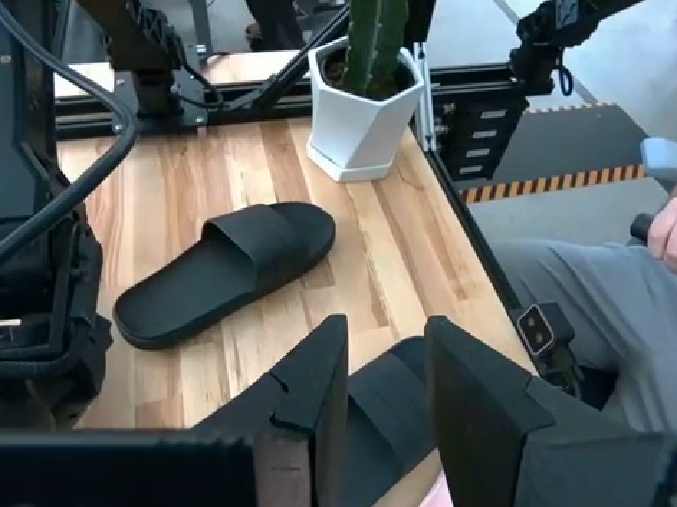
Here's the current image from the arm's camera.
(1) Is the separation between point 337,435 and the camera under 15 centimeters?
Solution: yes
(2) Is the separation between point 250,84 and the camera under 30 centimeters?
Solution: no
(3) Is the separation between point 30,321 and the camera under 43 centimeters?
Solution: yes
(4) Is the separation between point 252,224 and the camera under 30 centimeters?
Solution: no
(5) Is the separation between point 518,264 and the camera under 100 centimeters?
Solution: yes
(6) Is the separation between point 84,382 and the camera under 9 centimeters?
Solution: no
